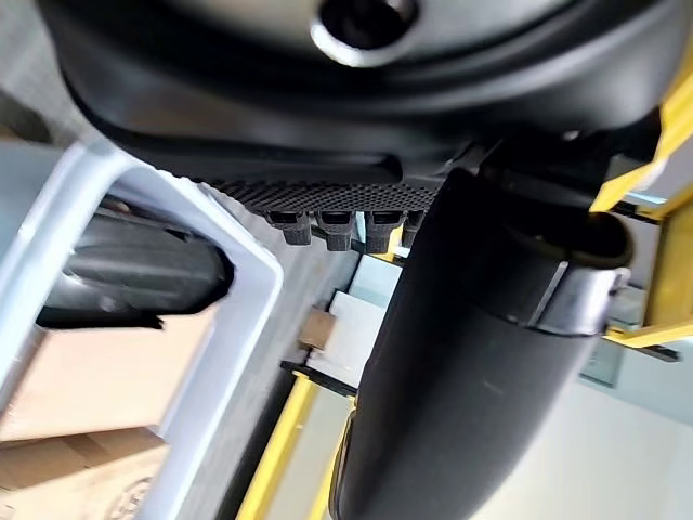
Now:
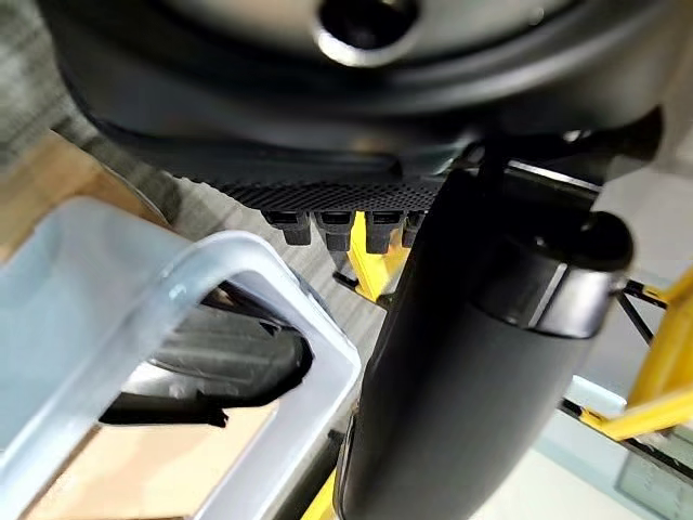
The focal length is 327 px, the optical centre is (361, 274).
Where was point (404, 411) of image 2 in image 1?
on the gripper
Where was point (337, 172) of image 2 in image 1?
on the gripper
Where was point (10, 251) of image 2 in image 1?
out of view
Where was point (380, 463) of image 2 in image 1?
on the gripper
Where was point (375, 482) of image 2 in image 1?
on the gripper
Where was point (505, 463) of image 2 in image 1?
on the gripper
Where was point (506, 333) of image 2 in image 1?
on the gripper
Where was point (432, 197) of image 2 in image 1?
on the gripper
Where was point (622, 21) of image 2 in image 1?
on the gripper
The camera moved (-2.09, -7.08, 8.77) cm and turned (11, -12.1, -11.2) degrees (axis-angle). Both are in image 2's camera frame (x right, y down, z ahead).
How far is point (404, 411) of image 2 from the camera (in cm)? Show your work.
Match in image 1: it moves with the camera, so can't triangulate
Depth ≈ 6.3 cm
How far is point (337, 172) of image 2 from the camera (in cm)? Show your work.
Match in image 1: it moves with the camera, so can't triangulate
Depth ≈ 6.1 cm
